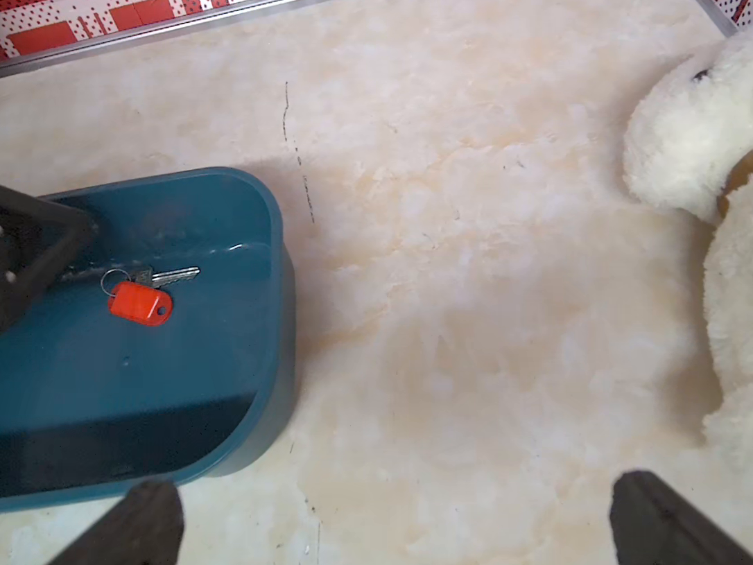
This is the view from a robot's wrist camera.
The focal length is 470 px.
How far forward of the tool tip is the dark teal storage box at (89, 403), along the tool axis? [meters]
0.155 meters
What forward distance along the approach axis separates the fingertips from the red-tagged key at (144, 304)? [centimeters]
19.6 centimeters
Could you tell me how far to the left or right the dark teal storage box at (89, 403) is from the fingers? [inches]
left: 7.5 inches
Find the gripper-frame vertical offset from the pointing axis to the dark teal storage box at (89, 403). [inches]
down: 4.8 inches
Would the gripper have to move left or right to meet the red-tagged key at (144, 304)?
left
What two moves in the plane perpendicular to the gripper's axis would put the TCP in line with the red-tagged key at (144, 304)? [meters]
left: 0.166 meters / down: 0.081 meters
